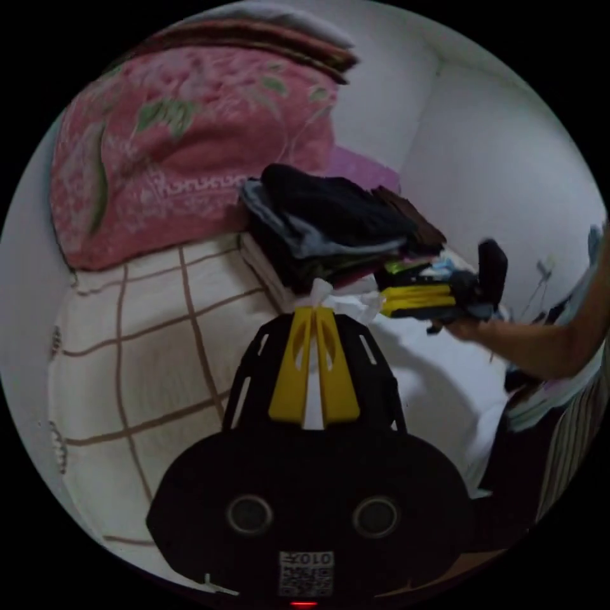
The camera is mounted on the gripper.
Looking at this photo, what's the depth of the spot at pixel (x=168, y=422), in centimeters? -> About 19.3 centimeters from the camera.
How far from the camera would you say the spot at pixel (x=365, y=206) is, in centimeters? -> Around 26.7 centimeters.
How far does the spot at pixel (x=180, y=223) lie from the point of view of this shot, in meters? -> Its depth is about 0.360 meters.
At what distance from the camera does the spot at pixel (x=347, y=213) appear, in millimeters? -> It's roughly 227 millimeters from the lens.
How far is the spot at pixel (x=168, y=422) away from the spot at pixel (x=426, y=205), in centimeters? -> Straight line: 217.0 centimeters.
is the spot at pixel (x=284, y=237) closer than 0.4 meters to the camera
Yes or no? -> yes
